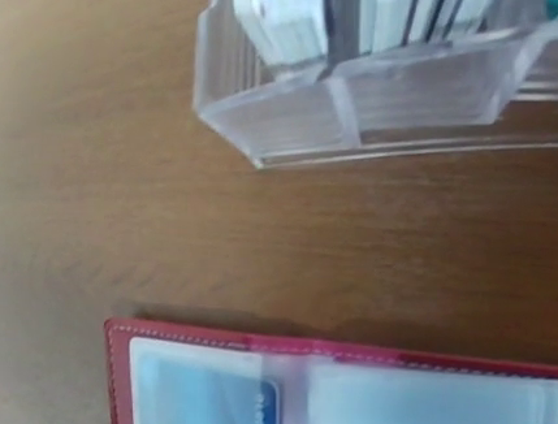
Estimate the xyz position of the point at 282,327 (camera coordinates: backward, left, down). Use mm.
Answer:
(-147, -1, 31)

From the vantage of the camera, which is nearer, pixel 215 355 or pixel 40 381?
pixel 215 355

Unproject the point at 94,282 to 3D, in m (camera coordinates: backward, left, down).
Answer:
(-0.190, 0.067, 0.024)

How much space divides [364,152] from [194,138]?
57 mm

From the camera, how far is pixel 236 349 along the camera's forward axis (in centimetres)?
14.5

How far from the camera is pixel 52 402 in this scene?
0.673 ft

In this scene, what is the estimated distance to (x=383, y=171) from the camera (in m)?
0.135

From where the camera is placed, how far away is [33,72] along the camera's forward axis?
22.4 centimetres

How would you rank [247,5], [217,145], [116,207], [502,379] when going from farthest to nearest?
[116,207] > [217,145] > [502,379] > [247,5]

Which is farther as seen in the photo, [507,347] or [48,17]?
[48,17]

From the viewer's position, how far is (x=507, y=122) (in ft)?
0.391

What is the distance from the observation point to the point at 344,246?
0.139 meters

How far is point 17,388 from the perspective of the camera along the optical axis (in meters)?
0.221

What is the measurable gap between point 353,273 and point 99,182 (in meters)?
0.103

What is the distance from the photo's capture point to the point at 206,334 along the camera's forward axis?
0.156 meters

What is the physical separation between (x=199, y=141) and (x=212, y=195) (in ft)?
0.059

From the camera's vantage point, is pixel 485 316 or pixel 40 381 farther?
pixel 40 381

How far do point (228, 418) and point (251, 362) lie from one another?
18 mm

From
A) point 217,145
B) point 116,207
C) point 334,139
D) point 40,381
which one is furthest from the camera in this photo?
point 40,381

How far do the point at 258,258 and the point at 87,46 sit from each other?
11.8 centimetres

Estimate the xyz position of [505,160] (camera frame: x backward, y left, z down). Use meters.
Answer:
(-0.119, -0.051, -0.013)

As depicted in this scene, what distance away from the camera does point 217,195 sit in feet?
0.531

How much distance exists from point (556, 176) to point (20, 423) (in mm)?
238
